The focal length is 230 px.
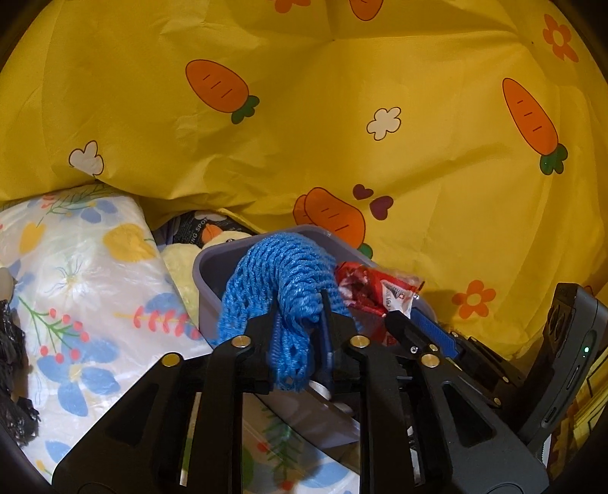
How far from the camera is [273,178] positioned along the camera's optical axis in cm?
50.4

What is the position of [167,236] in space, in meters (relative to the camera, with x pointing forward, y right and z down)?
(0.486, -0.318, -0.012)

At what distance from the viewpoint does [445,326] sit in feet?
1.18

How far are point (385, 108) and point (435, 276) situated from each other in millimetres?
312

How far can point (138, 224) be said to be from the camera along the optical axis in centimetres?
26.9

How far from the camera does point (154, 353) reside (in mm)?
168

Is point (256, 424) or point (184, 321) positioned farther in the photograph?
point (184, 321)

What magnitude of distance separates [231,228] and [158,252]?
0.702 feet

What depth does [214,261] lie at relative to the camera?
0.704 ft

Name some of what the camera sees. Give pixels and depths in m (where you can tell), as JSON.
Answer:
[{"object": "yellow plush", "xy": [189, 262]}, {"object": "black bag", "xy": [11, 364]}, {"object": "yellow carrot-print cloth", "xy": [342, 113], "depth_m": 0.380}, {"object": "floral sheet", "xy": [76, 288]}, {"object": "blue foam net", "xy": [281, 274]}]

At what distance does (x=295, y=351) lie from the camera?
9.4 cm

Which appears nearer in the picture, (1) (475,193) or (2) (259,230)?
(1) (475,193)

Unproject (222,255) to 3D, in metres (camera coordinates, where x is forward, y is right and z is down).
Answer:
(0.221, -0.078, 0.013)

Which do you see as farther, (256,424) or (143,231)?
(143,231)

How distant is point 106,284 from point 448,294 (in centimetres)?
51.9

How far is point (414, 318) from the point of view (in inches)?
6.46

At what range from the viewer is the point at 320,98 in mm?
392

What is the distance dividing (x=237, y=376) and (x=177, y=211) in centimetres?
47.4
